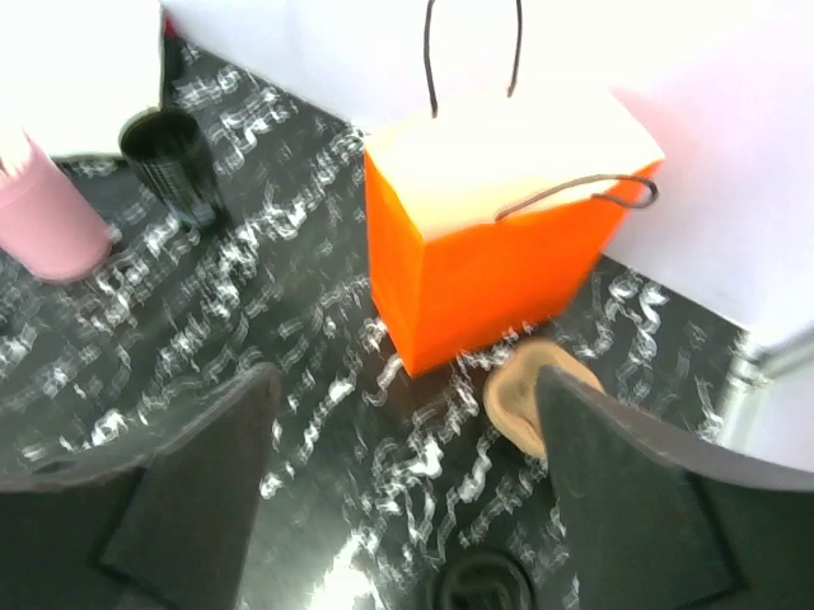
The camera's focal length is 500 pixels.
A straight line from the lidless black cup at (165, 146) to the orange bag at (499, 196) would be 17.6 in long.
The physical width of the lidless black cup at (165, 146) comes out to 3.3 in.
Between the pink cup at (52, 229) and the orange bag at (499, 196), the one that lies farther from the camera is the pink cup.
